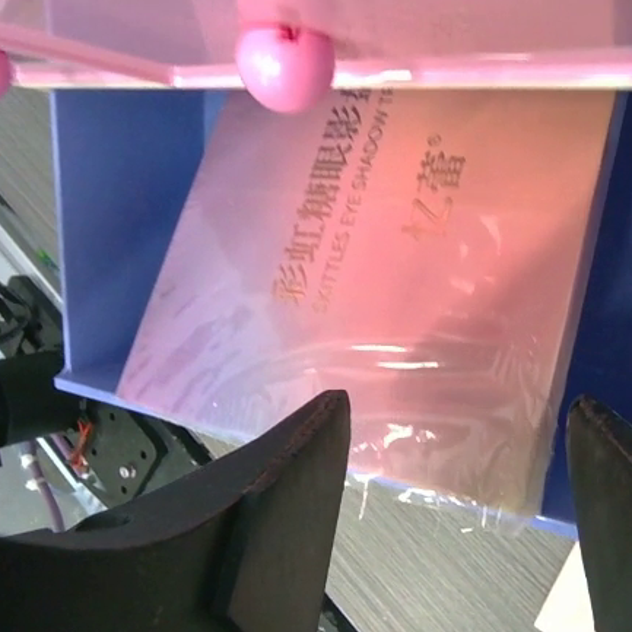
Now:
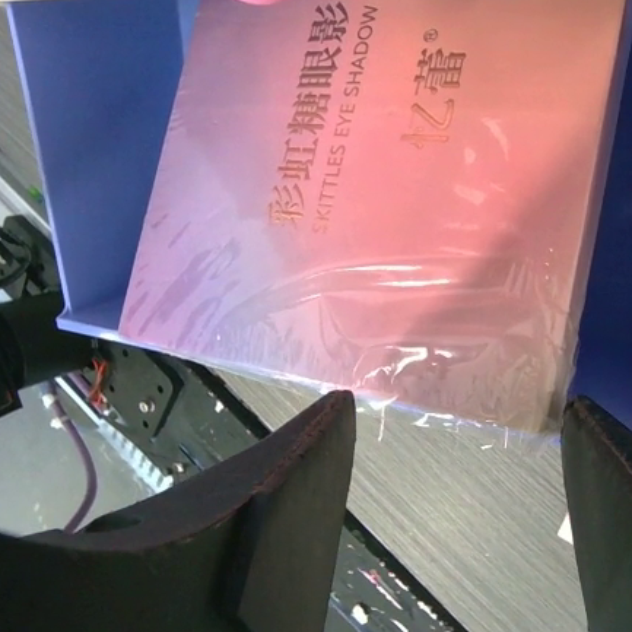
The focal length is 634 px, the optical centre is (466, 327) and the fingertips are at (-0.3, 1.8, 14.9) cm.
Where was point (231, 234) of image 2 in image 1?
[235, 308]
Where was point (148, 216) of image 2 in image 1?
[157, 287]
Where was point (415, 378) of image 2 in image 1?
[400, 455]
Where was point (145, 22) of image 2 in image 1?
[172, 113]
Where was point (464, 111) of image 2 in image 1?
[461, 208]
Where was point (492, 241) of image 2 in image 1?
[480, 328]
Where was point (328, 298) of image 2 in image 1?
[322, 373]
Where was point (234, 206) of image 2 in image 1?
[240, 282]
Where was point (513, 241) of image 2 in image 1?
[499, 329]
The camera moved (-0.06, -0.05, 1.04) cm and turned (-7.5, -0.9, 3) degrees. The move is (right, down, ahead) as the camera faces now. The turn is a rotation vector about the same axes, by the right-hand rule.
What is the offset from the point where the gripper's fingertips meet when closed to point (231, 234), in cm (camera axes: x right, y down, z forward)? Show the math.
Match in image 1: (235, 308)
Lens distortion: small
Without the rotation = (235, 308) rotated by (7.5, 0.9, -3) degrees = (241, 237)
Shift in x = 241 - 231 = 10 px
Pixels from centre = 241 - 466 = -225 px
Depth = (focal length · move right - pixels from centre · move ahead) / shift = (634 · (-0.06) - (-225) · 1.04) / 10 = (-38.04 - (-234)) / 10 = 195.96 / 10 = 19.6 cm
Right of the camera = (x - centre x) · depth / focal length = (231 - 466) · 19.6 / 634 = -7.3 cm
Down from the camera = (y - centre y) · depth / focal length = (234 - 327) · 19.6 / 634 = -2.9 cm
From the fingertips = (right, down, depth) - fingertips = (-7.3, -2.9, 19.6) - (-0.3, 1.8, 14.9) = (-7.0, -4.7, 4.7) cm
Would the fingertips close on that exact spot? no
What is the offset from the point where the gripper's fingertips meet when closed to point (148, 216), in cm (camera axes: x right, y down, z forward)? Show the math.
Match in image 1: (157, 287)
Lens distortion: small
Without the rotation = (157, 287) rotated by (7.5, 0.9, -3) degrees = (161, 219)
Shift in x = 161 - 148 = 13 px
Pixels from centre = 161 - 466 = -305 px
Depth = (focal length · move right - pixels from centre · move ahead) / shift = (634 · (-0.06) - (-305) · 1.04) / 13 = (-38.04 - (-317.2)) / 13 = 279.16 / 13 = 21.5 cm
Right of the camera = (x - centre x) · depth / focal length = (148 - 466) · 21.5 / 634 = -10.8 cm
Down from the camera = (y - centre y) · depth / focal length = (216 - 327) · 21.5 / 634 = -3.8 cm
From the fingertips = (right, down, depth) - fingertips = (-10.8, -3.8, 21.5) - (-0.3, 1.8, 14.9) = (-10.5, -5.6, 6.6) cm
Would the fingertips close on that exact spot? no
